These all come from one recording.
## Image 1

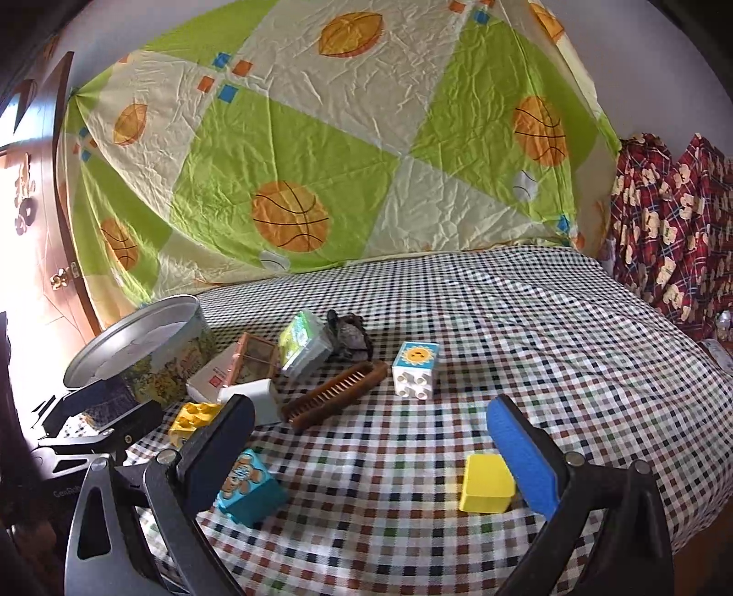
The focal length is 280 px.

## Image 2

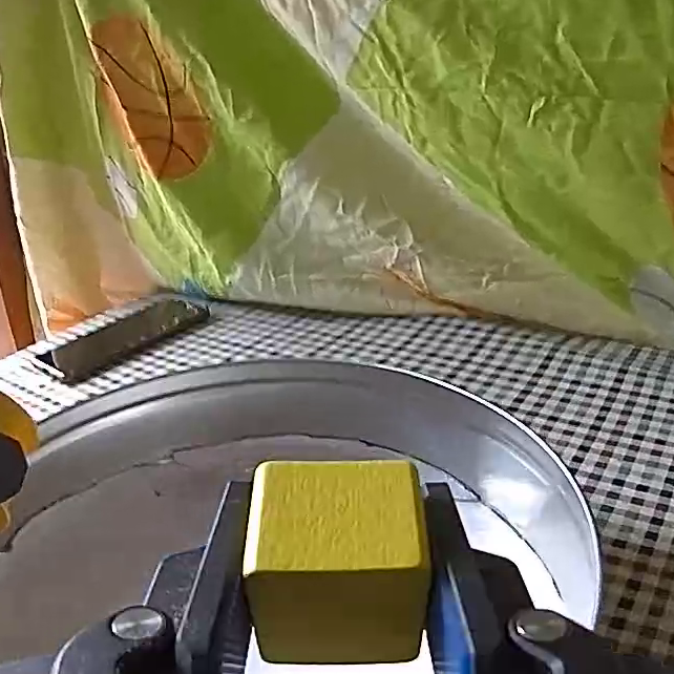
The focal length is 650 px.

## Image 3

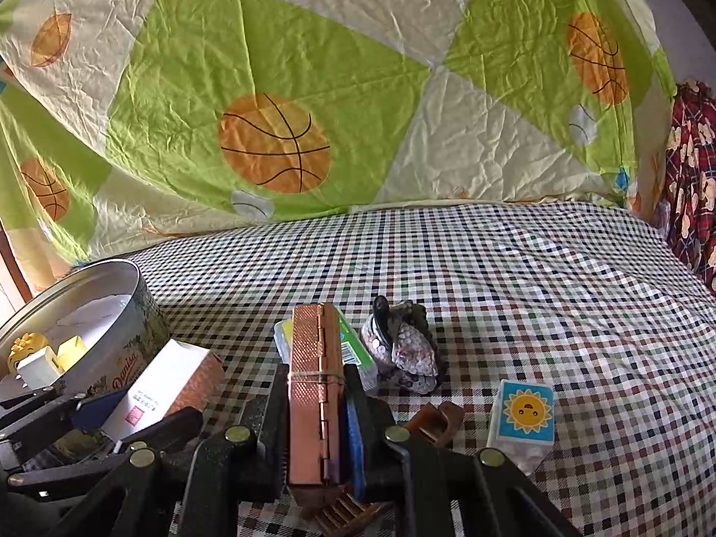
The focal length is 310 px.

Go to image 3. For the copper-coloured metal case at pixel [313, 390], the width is 17 mm.
